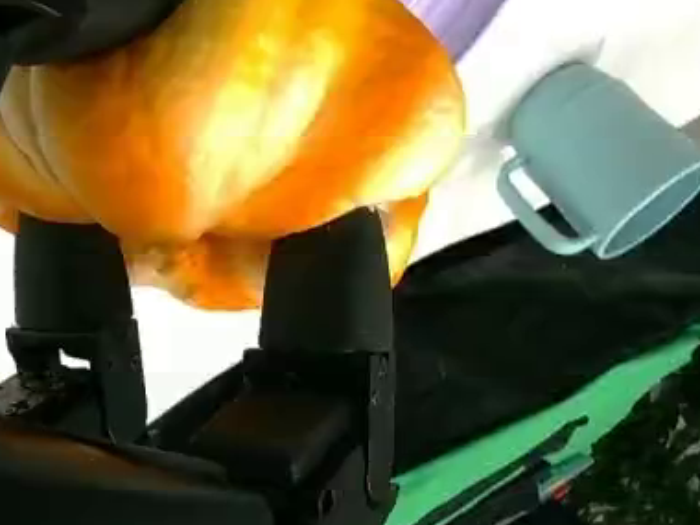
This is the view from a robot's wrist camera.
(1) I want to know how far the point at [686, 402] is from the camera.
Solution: Around 3532 mm.
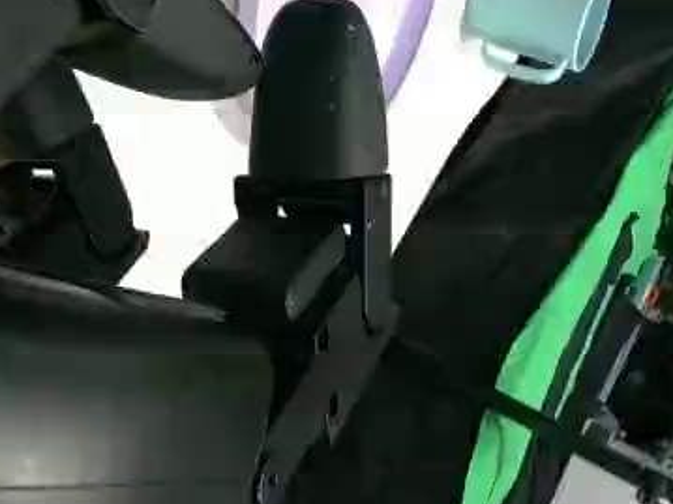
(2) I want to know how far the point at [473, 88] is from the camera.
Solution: Around 671 mm.
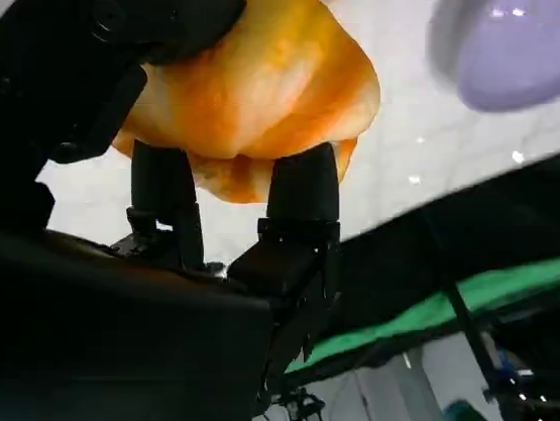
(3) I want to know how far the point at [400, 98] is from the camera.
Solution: Around 299 mm.
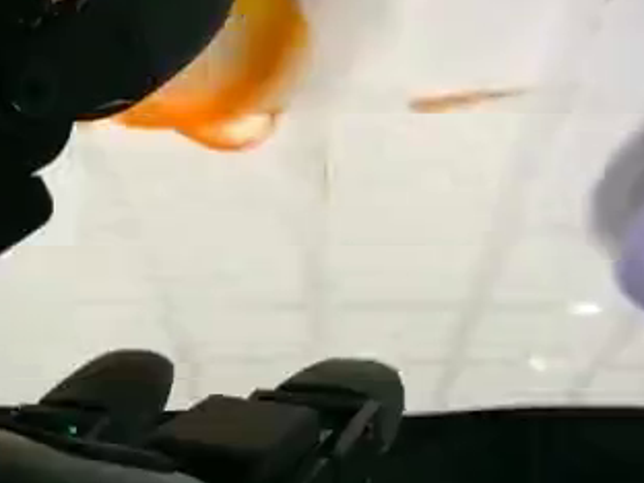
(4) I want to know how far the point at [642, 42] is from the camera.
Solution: Around 281 mm.
